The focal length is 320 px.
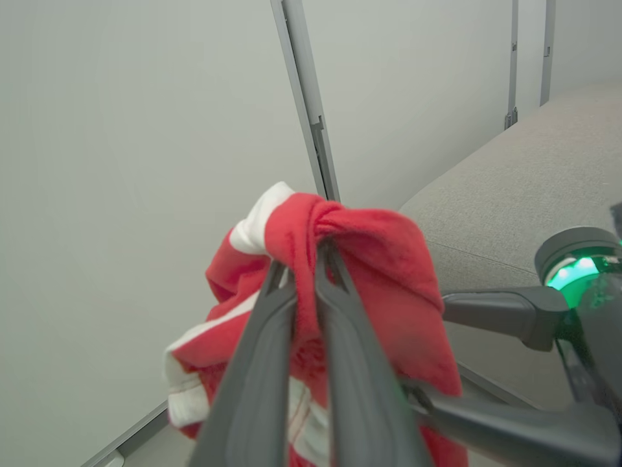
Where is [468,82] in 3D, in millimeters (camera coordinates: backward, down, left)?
(-1136, -561, -585)

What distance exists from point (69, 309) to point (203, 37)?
1.742ft

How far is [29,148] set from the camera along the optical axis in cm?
44.7

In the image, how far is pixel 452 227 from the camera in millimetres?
508

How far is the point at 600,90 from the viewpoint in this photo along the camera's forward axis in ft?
2.720

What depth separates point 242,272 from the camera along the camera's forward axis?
12.7 centimetres

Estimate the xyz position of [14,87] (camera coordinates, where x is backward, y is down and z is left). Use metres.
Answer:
(-0.419, -0.202, 0.413)

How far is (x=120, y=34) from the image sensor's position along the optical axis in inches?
18.81

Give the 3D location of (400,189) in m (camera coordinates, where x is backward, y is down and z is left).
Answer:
(-1.046, -0.149, -0.297)

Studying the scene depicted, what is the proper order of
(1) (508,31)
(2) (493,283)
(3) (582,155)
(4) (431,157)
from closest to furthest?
(2) (493,283)
(3) (582,155)
(4) (431,157)
(1) (508,31)

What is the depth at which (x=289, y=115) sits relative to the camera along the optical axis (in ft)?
2.324

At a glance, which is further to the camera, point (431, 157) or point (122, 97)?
point (431, 157)

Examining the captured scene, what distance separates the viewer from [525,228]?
17.41 inches

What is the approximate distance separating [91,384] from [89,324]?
12.5 centimetres

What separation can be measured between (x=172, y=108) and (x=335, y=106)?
0.397 m

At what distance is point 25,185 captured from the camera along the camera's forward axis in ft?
1.495

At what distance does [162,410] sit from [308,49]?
874mm

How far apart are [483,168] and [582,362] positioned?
0.603m

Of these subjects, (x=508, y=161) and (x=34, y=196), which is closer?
(x=34, y=196)

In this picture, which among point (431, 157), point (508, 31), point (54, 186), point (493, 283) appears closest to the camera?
point (493, 283)

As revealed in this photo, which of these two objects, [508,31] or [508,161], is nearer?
[508,161]

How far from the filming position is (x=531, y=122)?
0.775 metres

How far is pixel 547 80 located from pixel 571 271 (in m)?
1.622
